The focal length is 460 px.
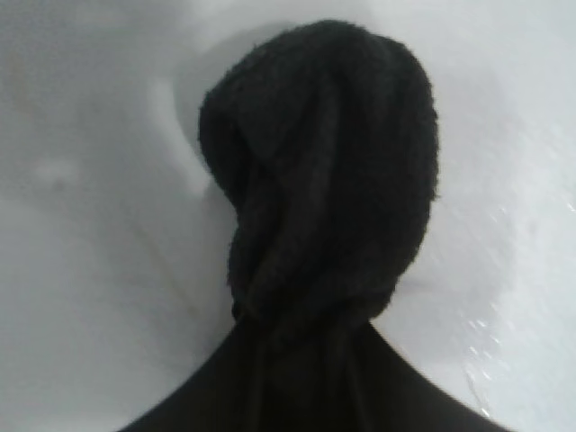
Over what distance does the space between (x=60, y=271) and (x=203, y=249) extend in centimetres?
4.1

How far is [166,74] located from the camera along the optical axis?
12.6 centimetres

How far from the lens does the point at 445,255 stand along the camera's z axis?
0.422 feet

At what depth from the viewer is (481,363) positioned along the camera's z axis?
131 millimetres

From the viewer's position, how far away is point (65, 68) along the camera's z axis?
0.13 meters

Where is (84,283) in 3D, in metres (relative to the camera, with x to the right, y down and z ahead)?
(-0.059, 0.022, 0.132)

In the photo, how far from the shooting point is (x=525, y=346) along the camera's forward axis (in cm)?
13.0

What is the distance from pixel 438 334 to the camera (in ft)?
0.43

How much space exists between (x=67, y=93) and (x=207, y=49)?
4.0 centimetres

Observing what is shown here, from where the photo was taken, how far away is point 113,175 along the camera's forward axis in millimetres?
129

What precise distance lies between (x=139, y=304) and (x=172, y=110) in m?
0.06

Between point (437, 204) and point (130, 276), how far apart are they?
0.290 feet

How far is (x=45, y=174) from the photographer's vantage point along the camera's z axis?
0.424 ft

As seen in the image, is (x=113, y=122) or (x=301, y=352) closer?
(x=301, y=352)

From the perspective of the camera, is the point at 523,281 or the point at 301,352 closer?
the point at 301,352

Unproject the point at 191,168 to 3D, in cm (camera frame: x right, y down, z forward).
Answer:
(-2.8, -1.0, 12.8)

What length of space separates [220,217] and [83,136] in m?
0.04

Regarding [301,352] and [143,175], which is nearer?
[301,352]

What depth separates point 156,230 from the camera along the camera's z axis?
0.13 meters

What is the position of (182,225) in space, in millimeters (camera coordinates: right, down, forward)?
(-31, 6, 130)

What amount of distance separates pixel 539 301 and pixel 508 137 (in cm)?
4.6
